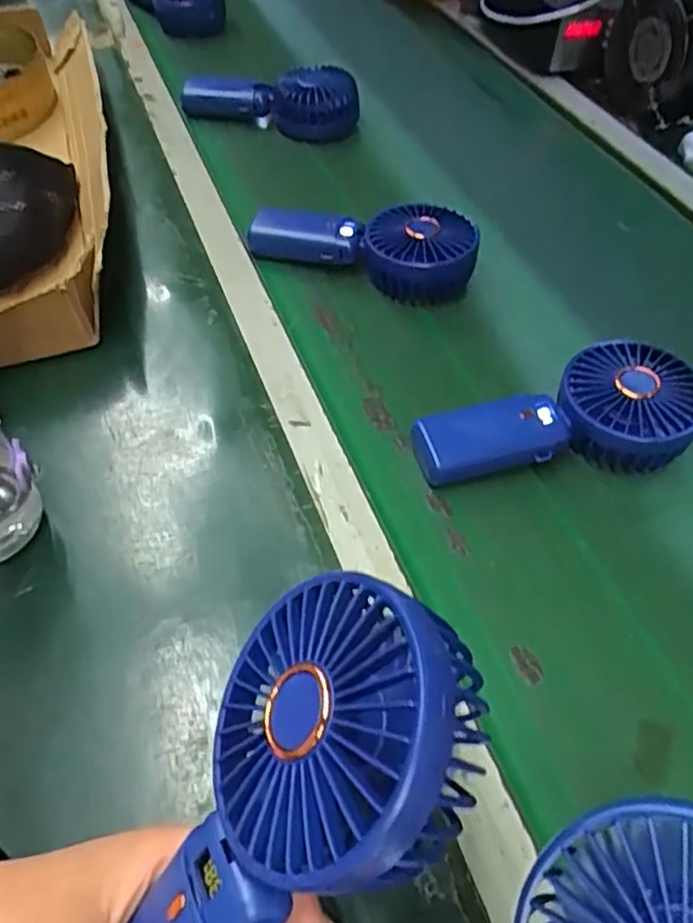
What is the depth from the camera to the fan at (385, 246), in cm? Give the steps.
Edge pixels: (247, 247), (479, 247)
Actual size parallel to the image plane ≈ 19.2 cm
Size in the image = 479 - 247 = 232 px
Focal length ≈ 690 px
Depth = focal length × actual size / size in the image = 690 × 19.2 / 232 = 57.1 cm
